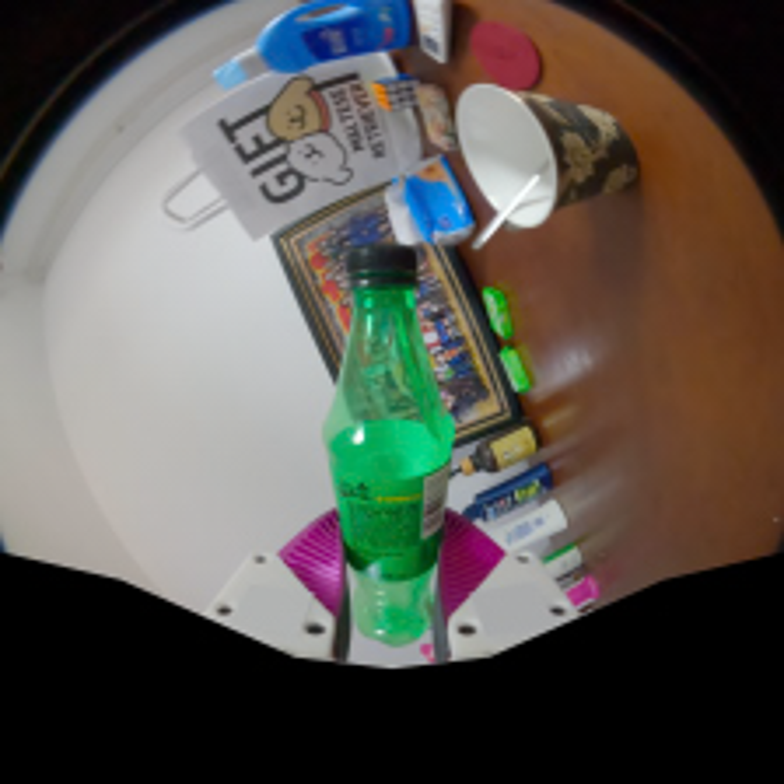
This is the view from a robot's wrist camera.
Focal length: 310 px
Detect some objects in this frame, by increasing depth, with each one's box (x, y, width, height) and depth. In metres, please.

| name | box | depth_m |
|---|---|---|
| green wrapped candy | [483, 287, 31, 53] | 0.468 |
| green wrapped candy | [500, 346, 32, 46] | 0.521 |
| white marker | [480, 500, 87, 53] | 0.558 |
| small dark bottle | [452, 420, 87, 56] | 0.570 |
| framed group photo | [273, 186, 249, 258] | 0.612 |

